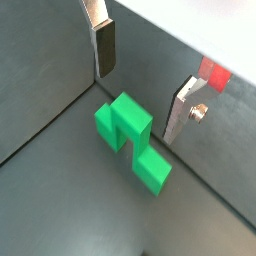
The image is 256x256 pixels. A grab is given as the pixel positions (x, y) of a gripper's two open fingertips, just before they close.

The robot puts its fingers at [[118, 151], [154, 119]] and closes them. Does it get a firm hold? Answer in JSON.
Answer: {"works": true}

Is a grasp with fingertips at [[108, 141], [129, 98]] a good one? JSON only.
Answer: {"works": true}

